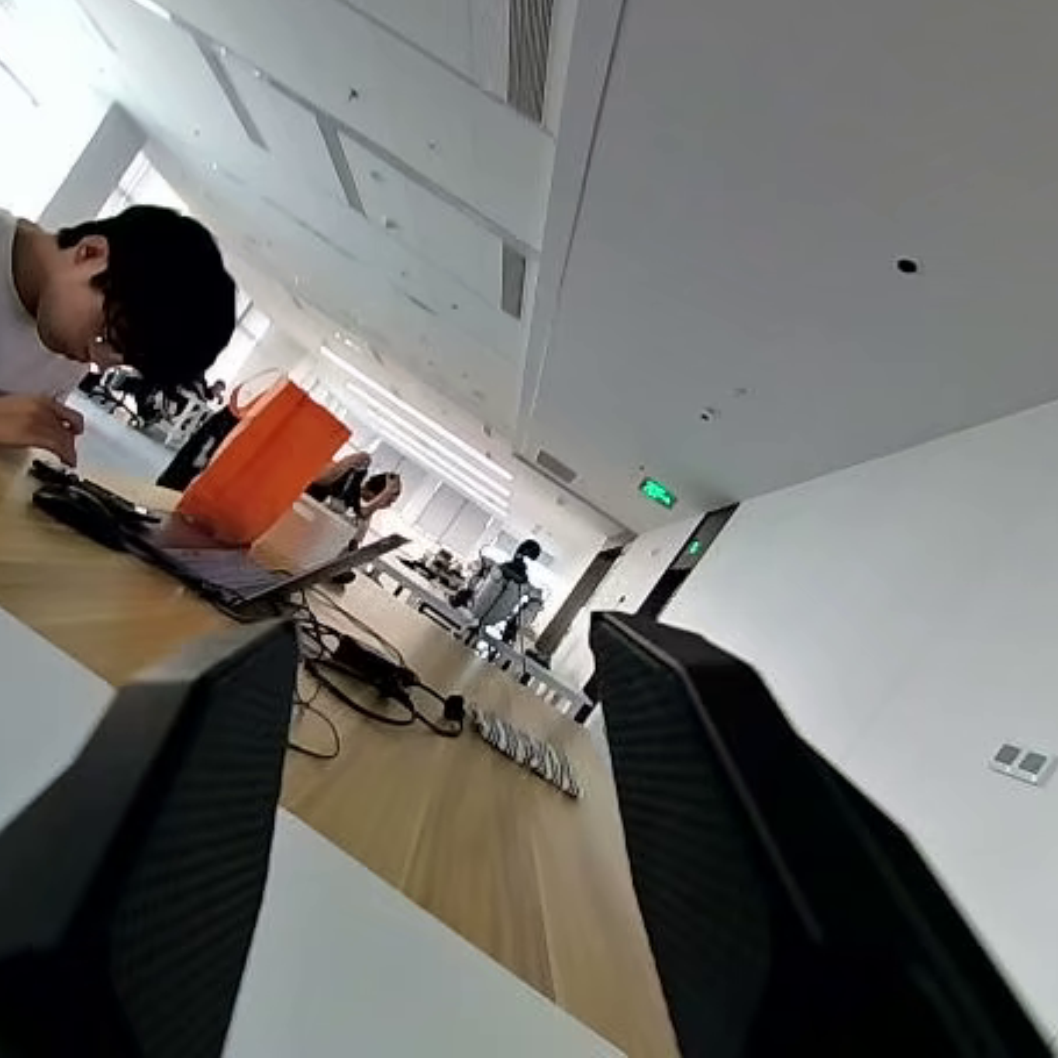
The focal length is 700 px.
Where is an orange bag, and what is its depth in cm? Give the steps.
Location: (284, 440)
Edge pixels: (229, 440), (297, 496)
Span in pixels = √((297 - 229)² + (496 - 440)²) = 88 px
True span ≈ 13.0 cm
Depth = focal length · true span / span in pixels = 700 · 13.0 / 88 = 103.4 cm
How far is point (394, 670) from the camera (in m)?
0.95
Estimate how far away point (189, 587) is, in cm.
82.3
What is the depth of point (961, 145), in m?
1.51
